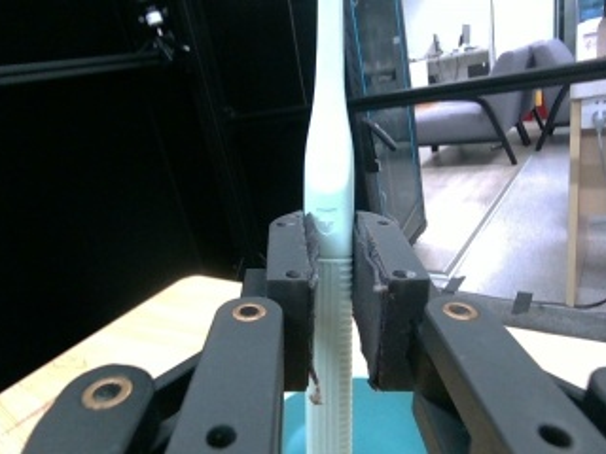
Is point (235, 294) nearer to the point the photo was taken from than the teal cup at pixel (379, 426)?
no
